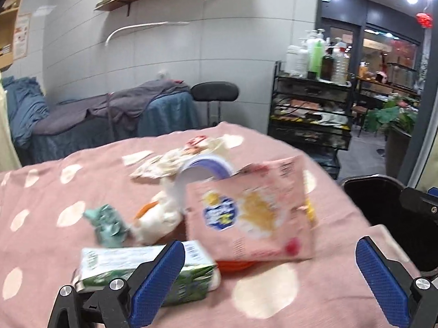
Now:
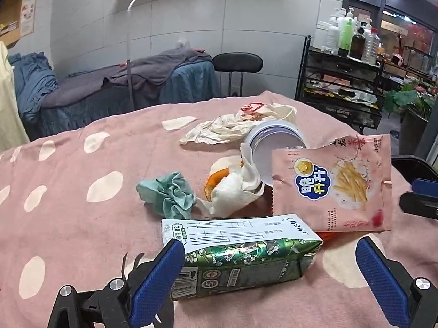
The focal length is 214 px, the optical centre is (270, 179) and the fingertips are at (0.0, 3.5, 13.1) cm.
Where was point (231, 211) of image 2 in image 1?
[155, 239]
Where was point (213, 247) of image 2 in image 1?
[115, 271]
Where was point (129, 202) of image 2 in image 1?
[85, 228]
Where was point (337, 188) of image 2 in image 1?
[244, 218]
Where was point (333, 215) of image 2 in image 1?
[241, 245]
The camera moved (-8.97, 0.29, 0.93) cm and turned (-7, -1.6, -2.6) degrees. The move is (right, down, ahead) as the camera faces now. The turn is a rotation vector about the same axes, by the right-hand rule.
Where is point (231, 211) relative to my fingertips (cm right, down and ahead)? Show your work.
In image 1: (155, 239)
Lens distortion: too large to triangulate
Depth by eye ~ 21.3 cm
Right of the camera ~ -4.0 cm
Down from the camera ~ 3.3 cm
Offset = (right, down, depth) - fingertips = (-4.0, 3.3, 21.3) - (0.0, 3.5, 13.1) = (-4.0, -0.2, 8.2) cm
Is that point where the fingertips would close? no
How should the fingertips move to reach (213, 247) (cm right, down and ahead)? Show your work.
In image 1: (115, 271)
Lens distortion: too large to triangulate
Depth by eye ~ 12.7 cm
Right of the camera ~ -3.6 cm
Down from the camera ~ 4.3 cm
Offset = (right, down, depth) - fingertips = (-3.6, 4.3, 12.7) - (0.0, 3.5, 13.1) = (-3.6, 0.8, -0.4) cm
Is that point where the fingertips would close? maybe
